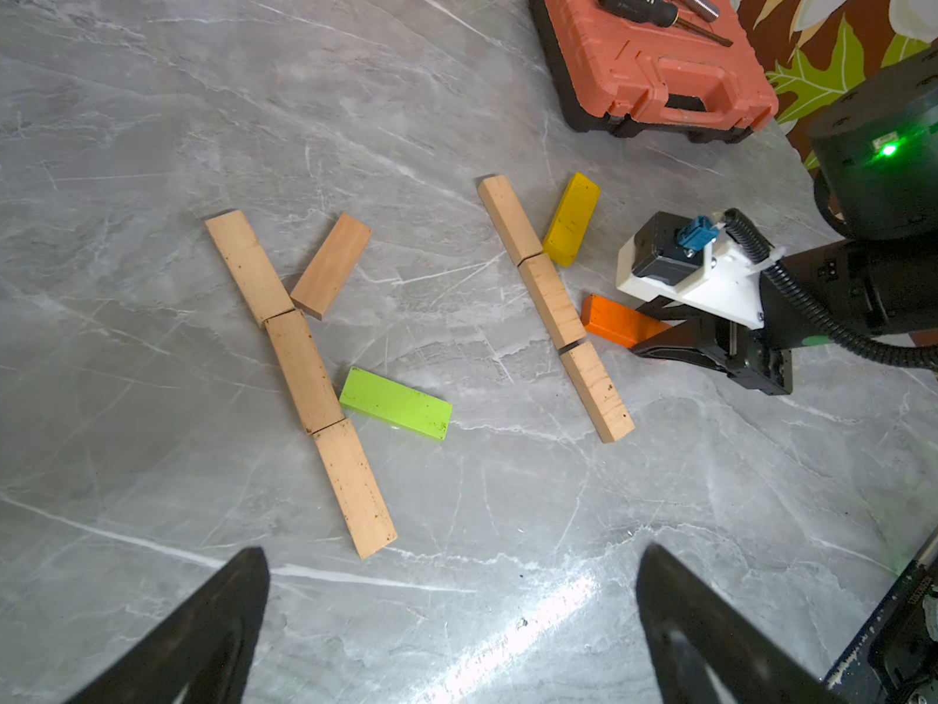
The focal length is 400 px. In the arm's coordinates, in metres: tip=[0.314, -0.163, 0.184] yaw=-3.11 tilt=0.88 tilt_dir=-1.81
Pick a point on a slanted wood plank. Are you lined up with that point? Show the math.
Slanted wood plank: pixel (325, 274)
Going straight down, the gripper lands at: (369, 534)
Gap right in the image ≈ -0.042 m
Gap up in the image ≈ 0.157 m
Image right, in the arm's axes = (cos(yaw), sin(yaw)) = (cos(-3.11), sin(-3.11)) = (-1.000, -0.032)
Image up, in the arm's axes = (-sin(yaw), cos(yaw)) = (0.032, -1.000)
Move = gap right * image right + gap up * image up = -0.042 * (-1.000, -0.032) + 0.157 * (0.032, -1.000) = (0.047, -0.156) m
Target = tip + move = (0.314, -0.163) + (0.047, -0.156) = (0.361, -0.319) m
Length of the move = sqrt(0.047^2 + (-0.156)^2) = 0.163 m
Lined up (within 0.02 m)? 0.163 >= 0.02, so no
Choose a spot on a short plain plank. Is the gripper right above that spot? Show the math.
Short plain plank: pixel (337, 441)
Going straight down, the gripper lands at: (369, 534)
Gap right in the image ≈ -0.024 m
Gap up in the image ≈ 0.051 m
Image right, in the arm's axes = (cos(yaw), sin(yaw)) = (cos(-3.11), sin(-3.11)) = (-1.000, -0.032)
Image up, in the arm's axes = (-sin(yaw), cos(yaw)) = (0.032, -1.000)
Move = gap right * image right + gap up * image up = -0.024 * (-1.000, -0.032) + 0.051 * (0.032, -1.000) = (0.026, -0.050) m
Target = tip + move = (0.314, -0.163) + (0.026, -0.050) = (0.340, -0.213) m
Length of the move = sqrt(0.026^2 + (-0.050)^2) = 0.056 m
Lined up (within 0.02 m)? 0.056 >= 0.02, so no
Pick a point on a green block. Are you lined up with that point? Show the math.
Green block: pixel (372, 394)
Going straight down, the gripper lands at: (369, 534)
Gap right in the image ≈ -0.004 m
Gap up in the image ≈ 0.080 m
Image right, in the arm's axes = (cos(yaw), sin(yaw)) = (cos(-3.11), sin(-3.11)) = (-1.000, -0.032)
Image up, in the arm's axes = (-sin(yaw), cos(yaw)) = (0.032, -1.000)
Move = gap right * image right + gap up * image up = -0.004 * (-1.000, -0.032) + 0.080 * (0.032, -1.000) = (0.007, -0.080) m
Target = tip + move = (0.314, -0.163) + (0.007, -0.080) = (0.321, -0.243) m
Length of the move = sqrt(0.007^2 + (-0.080)^2) = 0.080 m
Lined up (within 0.02 m)? 0.080 >= 0.02, so no
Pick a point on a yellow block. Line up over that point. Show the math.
Yellow block: pixel (583, 192)
Going straight down, the gripper lands at: (369, 534)
Gap right in the image ≈ 0.183 m
Gap up in the image ≈ 0.277 m
Image right, in the arm's axes = (cos(yaw), sin(yaw)) = (cos(-3.11), sin(-3.11)) = (-1.000, -0.032)
Image up, in the arm's axes = (-sin(yaw), cos(yaw)) = (0.032, -1.000)
Move = gap right * image right + gap up * image up = 0.183 * (-1.000, -0.032) + 0.277 * (0.032, -1.000) = (-0.174, -0.283) m
Target = tip + move = (0.314, -0.163) + (-0.174, -0.283) = (0.140, -0.446) m
Length of the move = sqrt((-0.174)^2 + (-0.283)^2) = 0.332 m
Lined up already (within 0.02 m)? 0.332 >= 0.02, so no
